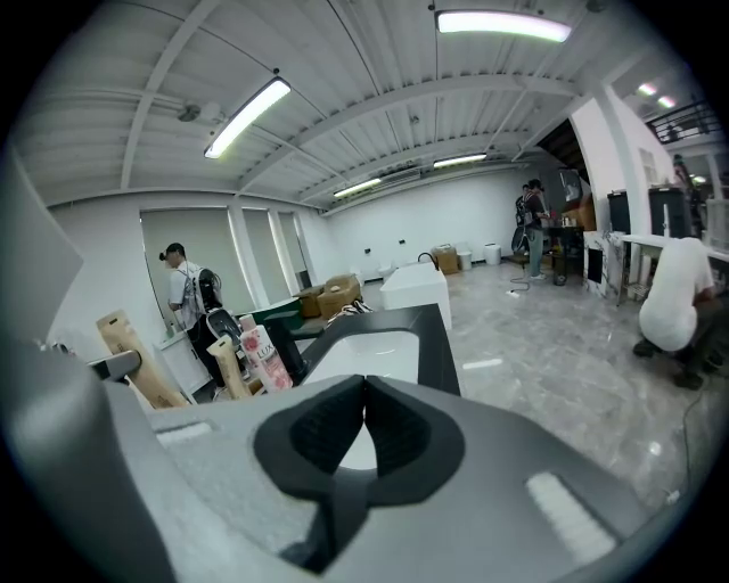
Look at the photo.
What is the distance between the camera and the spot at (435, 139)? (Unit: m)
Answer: approximately 2.637 m
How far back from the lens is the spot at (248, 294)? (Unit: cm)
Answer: approximately 297.4 cm
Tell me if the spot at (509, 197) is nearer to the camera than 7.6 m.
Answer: yes
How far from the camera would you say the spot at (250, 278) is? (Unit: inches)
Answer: approximately 114.3 in
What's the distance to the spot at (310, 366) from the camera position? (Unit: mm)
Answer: approximately 497 mm
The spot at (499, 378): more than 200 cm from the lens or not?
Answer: no
